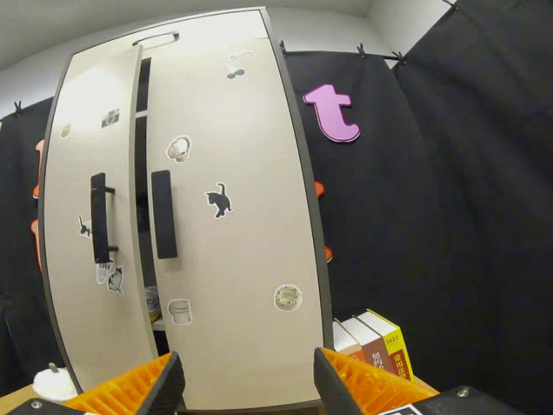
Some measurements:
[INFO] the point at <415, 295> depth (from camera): 81.5 centimeters
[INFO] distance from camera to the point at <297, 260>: 41.1 centimeters
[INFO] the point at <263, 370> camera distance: 37.8 centimeters
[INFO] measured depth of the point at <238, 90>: 46.2 centimeters
